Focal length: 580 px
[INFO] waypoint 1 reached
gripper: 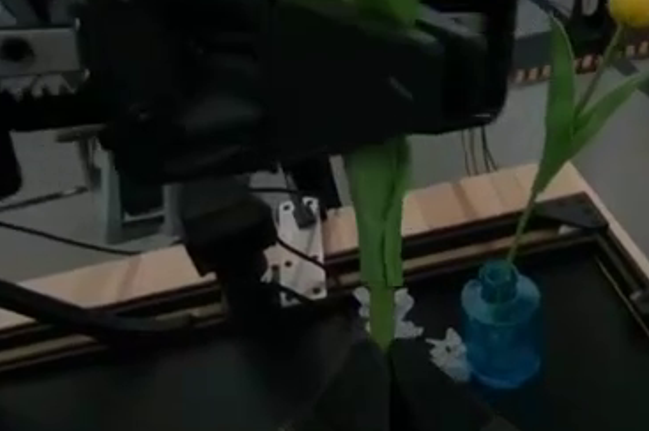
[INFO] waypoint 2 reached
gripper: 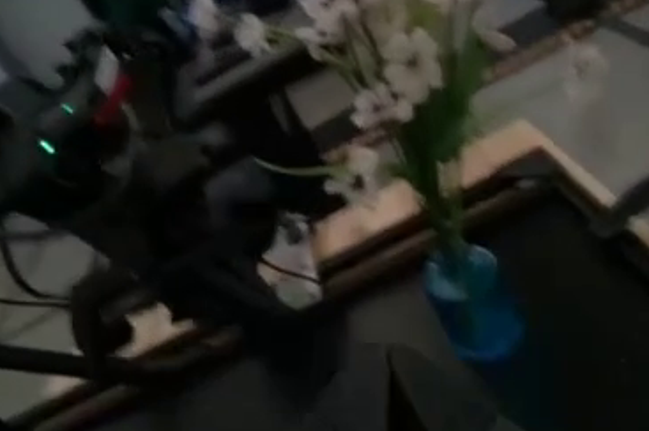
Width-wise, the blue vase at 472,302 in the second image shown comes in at 6 centimeters.
